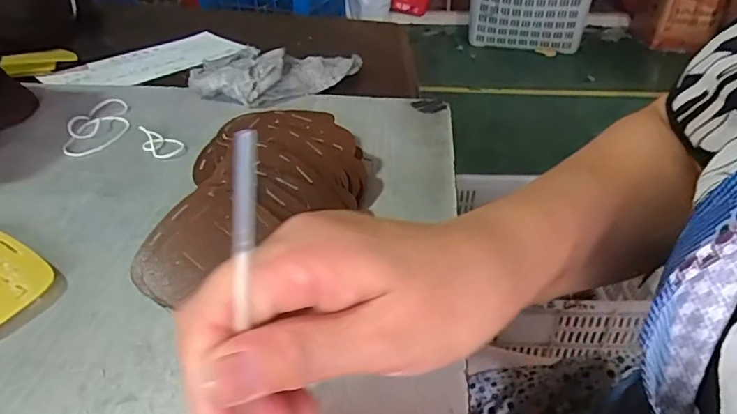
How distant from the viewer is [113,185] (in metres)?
0.373

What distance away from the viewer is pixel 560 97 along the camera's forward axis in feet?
7.563

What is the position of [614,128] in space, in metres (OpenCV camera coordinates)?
(0.157, -0.050, 0.339)

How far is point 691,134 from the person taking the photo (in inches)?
11.81

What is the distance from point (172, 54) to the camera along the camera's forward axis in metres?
0.601

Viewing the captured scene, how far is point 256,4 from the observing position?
2469 mm

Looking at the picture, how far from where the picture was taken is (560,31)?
102.81 inches

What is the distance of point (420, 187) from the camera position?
37.0cm

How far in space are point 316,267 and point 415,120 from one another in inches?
12.44

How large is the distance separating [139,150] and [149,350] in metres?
0.205

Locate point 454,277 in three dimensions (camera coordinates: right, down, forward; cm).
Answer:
(2.9, 2.4, 18.1)

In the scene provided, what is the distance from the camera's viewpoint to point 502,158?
6.840 ft

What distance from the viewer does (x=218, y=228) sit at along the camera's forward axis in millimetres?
296

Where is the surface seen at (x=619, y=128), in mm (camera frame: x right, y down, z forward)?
(160, -50, 338)

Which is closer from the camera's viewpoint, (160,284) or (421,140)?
(160,284)

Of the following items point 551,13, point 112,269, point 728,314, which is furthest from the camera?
point 551,13

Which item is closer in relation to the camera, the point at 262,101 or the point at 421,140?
the point at 421,140

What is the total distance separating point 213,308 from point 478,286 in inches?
3.53

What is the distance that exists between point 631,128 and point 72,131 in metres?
0.416

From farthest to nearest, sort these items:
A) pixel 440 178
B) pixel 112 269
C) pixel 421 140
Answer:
pixel 421 140
pixel 440 178
pixel 112 269

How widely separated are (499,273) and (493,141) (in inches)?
77.11

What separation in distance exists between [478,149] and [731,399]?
1.913 metres

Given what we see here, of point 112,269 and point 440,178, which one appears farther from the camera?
point 440,178
